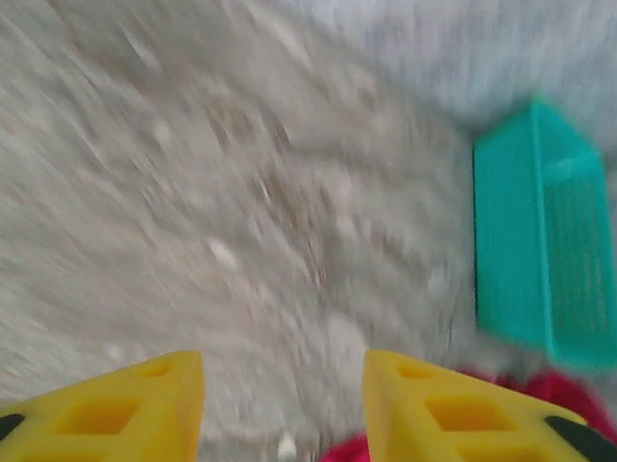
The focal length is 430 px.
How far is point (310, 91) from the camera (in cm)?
46.4
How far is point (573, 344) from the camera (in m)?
0.613
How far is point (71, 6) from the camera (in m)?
0.321
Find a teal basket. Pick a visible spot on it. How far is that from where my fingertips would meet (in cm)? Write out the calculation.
Where the fingertips would meet: at (282, 374), depth ≈ 9.3 cm
Teal basket: at (546, 266), depth ≈ 51.1 cm
Forward = object depth − fingertip depth = 51.1 − 9.3 = 41.8 cm
Right of the fingertips ≈ 32.1 cm
Down from the fingertips ≈ 2.9 cm
Straight-line distance = √(forward² + right² + down²) = √(41.8² + 32.1² + 2.9²) = 52.8 cm
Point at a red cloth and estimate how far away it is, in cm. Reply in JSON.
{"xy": [355, 455], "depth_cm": 40.4}
